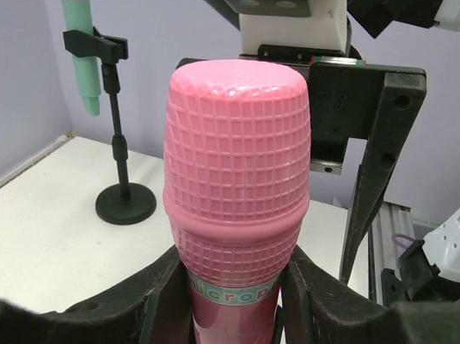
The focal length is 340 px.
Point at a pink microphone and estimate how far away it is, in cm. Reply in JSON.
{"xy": [236, 199], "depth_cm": 8.4}
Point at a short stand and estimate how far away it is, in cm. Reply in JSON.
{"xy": [125, 203], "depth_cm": 62.9}
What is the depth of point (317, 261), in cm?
61.1
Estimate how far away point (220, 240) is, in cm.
9.1
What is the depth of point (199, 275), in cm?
10.6
